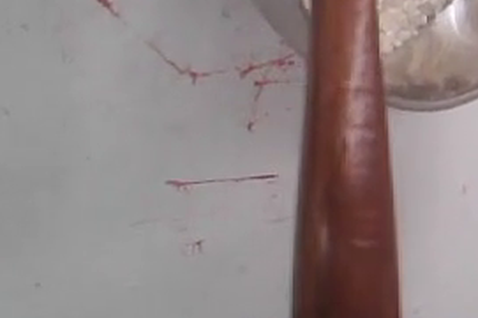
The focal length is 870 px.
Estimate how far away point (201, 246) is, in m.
0.297
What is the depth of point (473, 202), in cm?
40.2
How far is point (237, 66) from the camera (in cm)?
28.4
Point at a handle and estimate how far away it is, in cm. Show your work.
Pixel: (344, 297)
Edge pixels: (300, 189), (392, 189)
Apparent span = 392 - 300 = 92 px
Real span: about 1.2 cm
Distance = focal length * real span / apparent span = 870 * 1.2 / 92 = 11.3 cm
